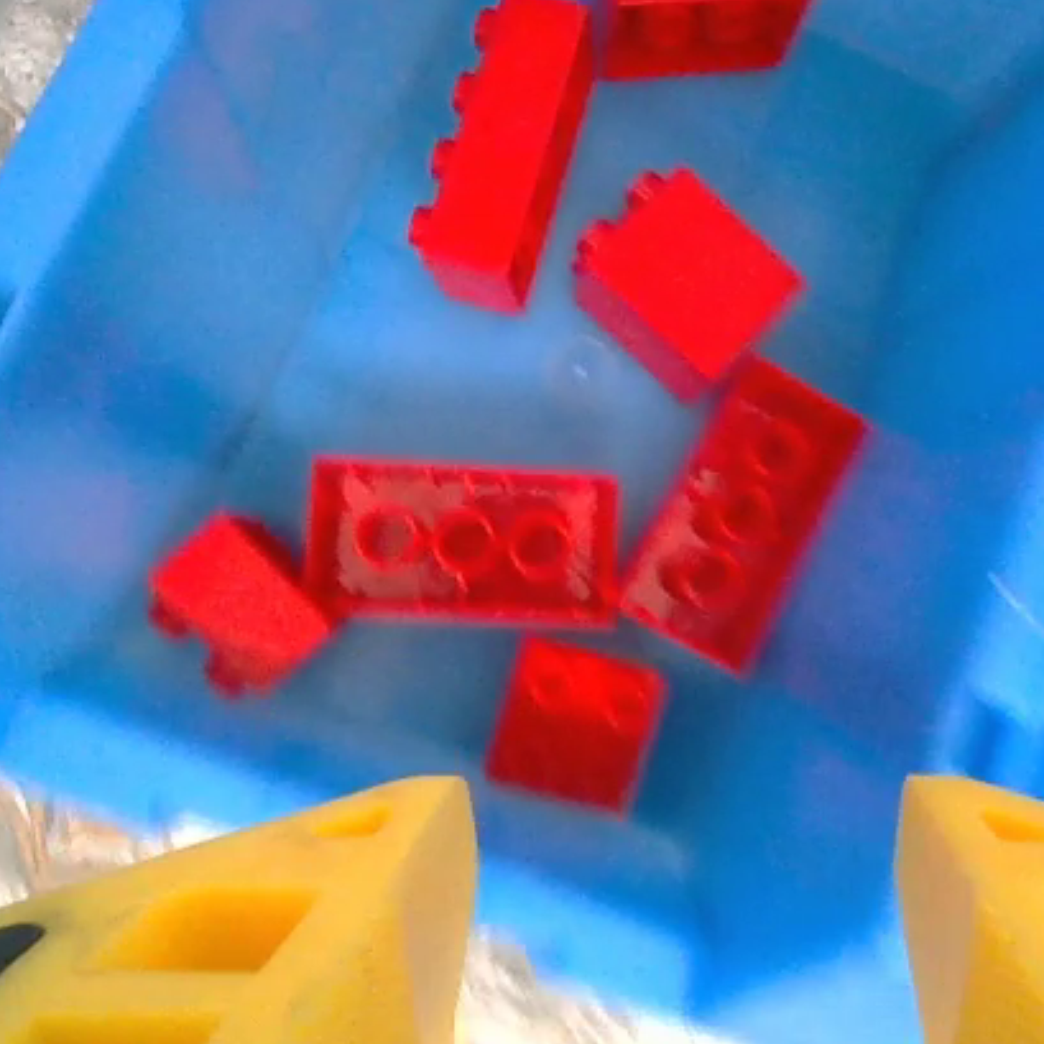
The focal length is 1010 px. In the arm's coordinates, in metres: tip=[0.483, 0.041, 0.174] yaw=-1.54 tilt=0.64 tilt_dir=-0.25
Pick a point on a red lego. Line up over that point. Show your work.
Red lego: pixel (501, 167)
Spot straight below the gripper: (565, 712)
Gap right in the picture ≈ -0.017 m
Gap up in the picture ≈ 0.116 m
Picture right, in the arm's axes = (cos(yaw), sin(yaw)) = (cos(-1.54), sin(-1.54)) = (0.031, -1.000)
Picture up, in the arm's axes = (-sin(yaw), cos(yaw)) = (1.000, 0.031)
Move = gap right × picture right + gap up × picture up = -0.017 × (0.031, -1.000) + 0.116 × (1.000, 0.031) = (0.115, 0.021) m
Target = tip + move = (0.483, 0.041) + (0.115, 0.021) = (0.598, 0.062) m
Distance to move = √(0.115² + 0.021²) = 0.117 m
Lined up to begin with (within 0.02 m)? 0.117 ≥ 0.02, so no
